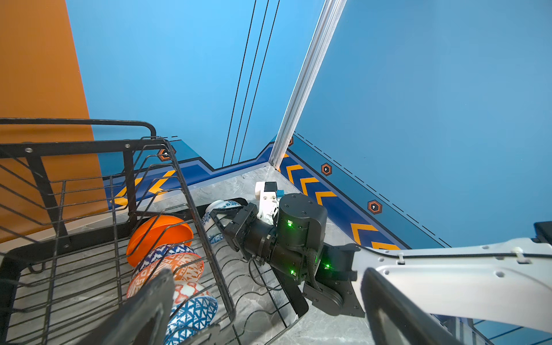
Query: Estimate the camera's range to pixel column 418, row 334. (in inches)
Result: 2.5 inches.
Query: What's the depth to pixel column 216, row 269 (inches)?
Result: 7.3 inches.
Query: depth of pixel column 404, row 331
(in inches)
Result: 2.8 inches.
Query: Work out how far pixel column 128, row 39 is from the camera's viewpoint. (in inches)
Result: 12.9 inches.
